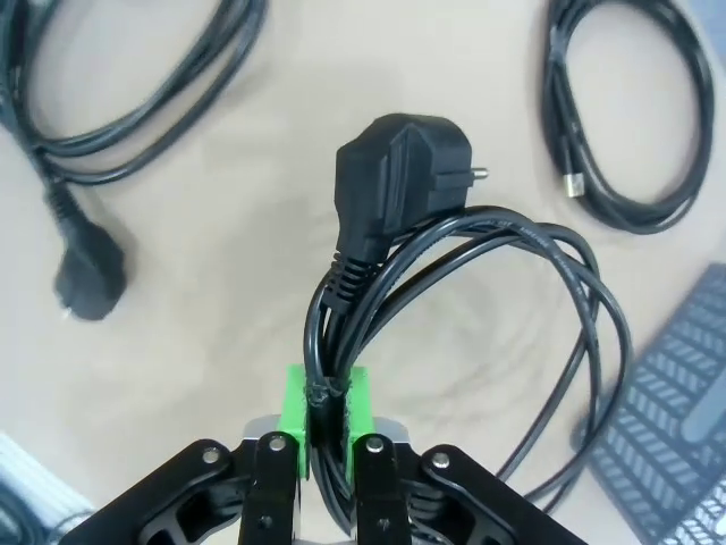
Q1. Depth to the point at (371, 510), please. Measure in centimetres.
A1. 7.6 centimeters

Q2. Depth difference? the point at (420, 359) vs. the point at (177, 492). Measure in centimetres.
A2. 15.4 centimeters

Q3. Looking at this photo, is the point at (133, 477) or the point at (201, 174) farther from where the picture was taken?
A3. the point at (133, 477)

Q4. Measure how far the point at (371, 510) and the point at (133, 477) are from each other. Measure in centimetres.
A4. 24.4 centimeters

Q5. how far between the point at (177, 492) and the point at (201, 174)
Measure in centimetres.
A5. 15.1 centimeters

